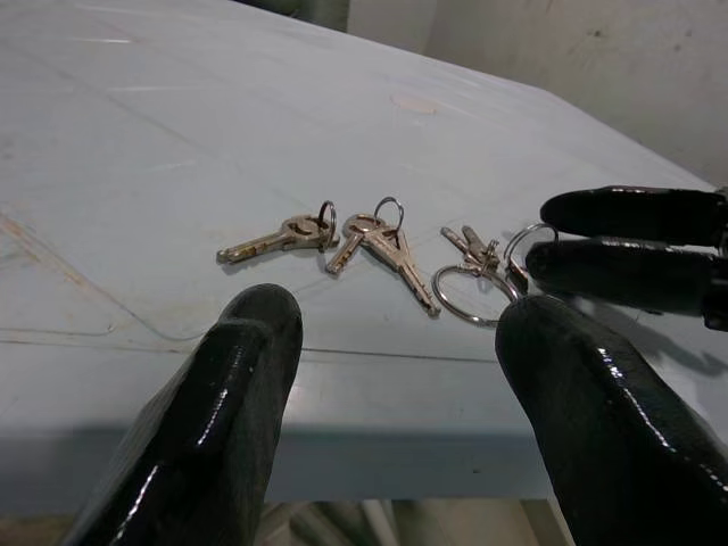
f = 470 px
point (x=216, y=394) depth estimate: 0.064 m
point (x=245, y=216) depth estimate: 0.215 m
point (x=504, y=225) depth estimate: 0.285 m
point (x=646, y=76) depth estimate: 0.852 m
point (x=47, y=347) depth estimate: 0.130 m
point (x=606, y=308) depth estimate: 0.232 m
